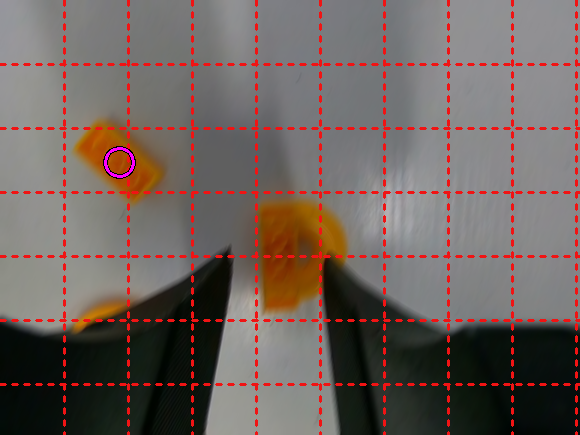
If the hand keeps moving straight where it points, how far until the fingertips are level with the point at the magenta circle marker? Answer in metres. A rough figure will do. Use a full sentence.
Measured along the approach axis, the fingertips are short of the point at the magenta circle marker by 0.03 m.
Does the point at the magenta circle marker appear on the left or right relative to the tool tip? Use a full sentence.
Compared with the jaws, the point at the magenta circle marker is off to the left.
